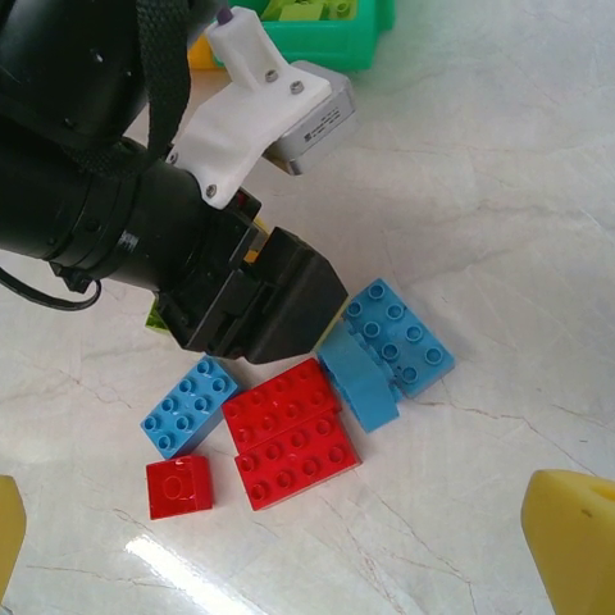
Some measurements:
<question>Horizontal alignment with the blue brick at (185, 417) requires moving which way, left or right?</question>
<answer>left</answer>
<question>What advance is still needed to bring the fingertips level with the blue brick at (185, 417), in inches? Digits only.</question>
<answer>7.0</answer>
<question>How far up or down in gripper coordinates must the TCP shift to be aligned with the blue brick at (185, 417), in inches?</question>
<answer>down by 4.8</answer>
